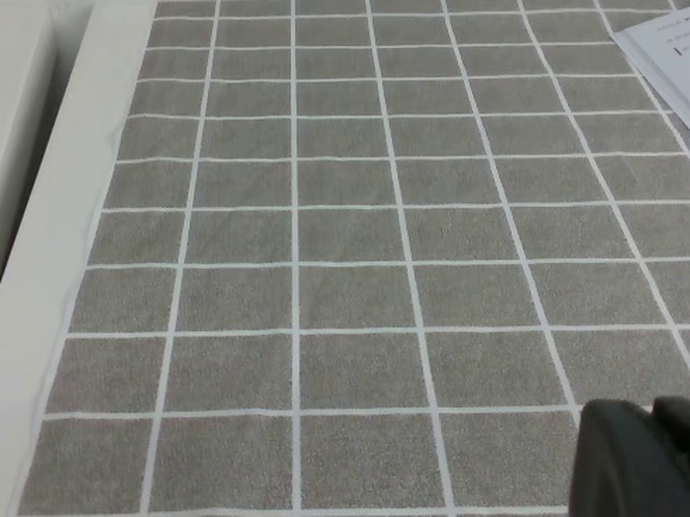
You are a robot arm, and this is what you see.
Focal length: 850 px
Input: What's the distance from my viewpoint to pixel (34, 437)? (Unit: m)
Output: 0.294m.
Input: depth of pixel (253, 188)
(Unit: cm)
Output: 39.9cm.
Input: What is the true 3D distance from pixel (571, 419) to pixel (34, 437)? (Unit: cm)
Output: 18.7cm.
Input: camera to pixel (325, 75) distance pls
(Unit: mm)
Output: 480mm.
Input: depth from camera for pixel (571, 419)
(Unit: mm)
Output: 301mm.
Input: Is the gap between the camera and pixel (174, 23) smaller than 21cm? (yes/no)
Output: No.
